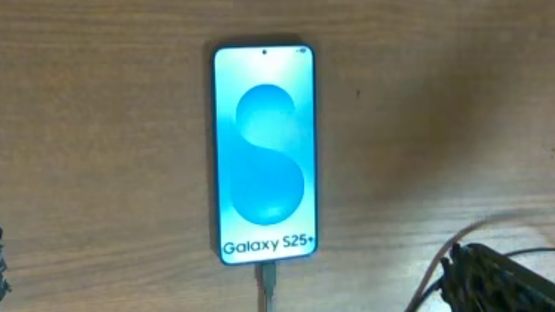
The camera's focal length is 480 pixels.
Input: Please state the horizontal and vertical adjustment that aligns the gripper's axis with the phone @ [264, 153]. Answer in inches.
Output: Go 0.9in to the right and 4.6in down.
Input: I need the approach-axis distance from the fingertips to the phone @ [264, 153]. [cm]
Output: I'd say 22.1cm.
